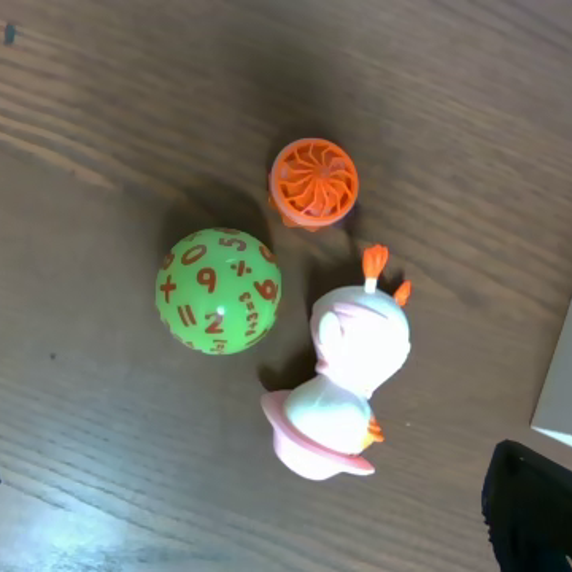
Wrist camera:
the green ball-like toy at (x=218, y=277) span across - 6.1 cm
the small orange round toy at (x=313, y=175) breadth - 5.2 cm
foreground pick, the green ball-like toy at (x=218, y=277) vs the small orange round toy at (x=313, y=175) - The green ball-like toy
